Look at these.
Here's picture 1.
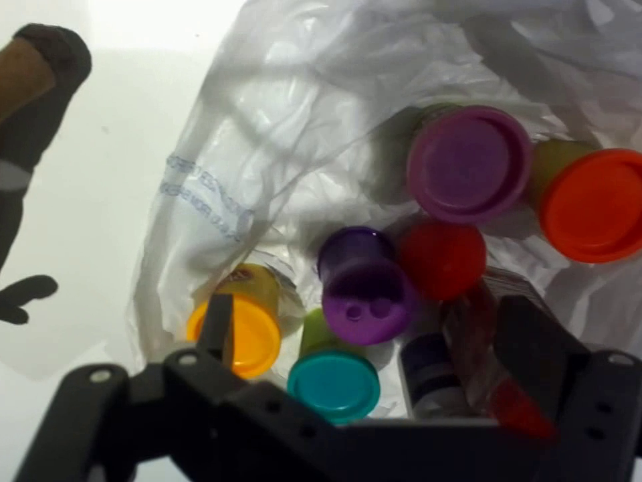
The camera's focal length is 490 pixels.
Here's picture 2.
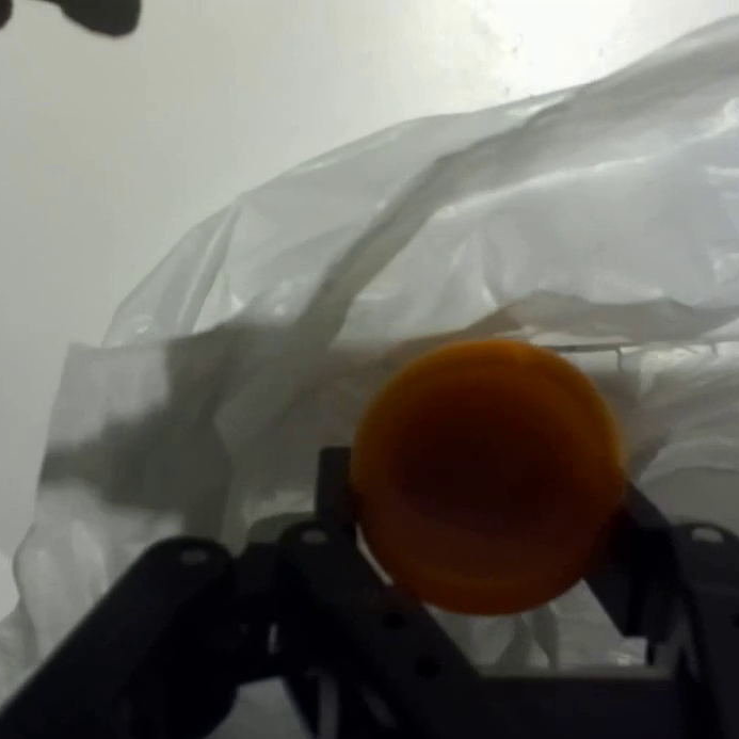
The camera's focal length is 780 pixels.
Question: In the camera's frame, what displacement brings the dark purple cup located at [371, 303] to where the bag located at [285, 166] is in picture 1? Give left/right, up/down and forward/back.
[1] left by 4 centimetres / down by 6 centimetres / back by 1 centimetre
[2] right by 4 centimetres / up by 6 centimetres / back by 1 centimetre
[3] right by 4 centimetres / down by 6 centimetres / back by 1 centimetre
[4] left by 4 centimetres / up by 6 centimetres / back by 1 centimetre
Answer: [4] left by 4 centimetres / up by 6 centimetres / back by 1 centimetre

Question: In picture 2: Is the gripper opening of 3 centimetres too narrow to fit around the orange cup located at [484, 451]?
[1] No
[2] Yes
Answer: [2] Yes

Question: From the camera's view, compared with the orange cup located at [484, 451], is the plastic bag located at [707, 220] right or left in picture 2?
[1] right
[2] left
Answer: [1] right

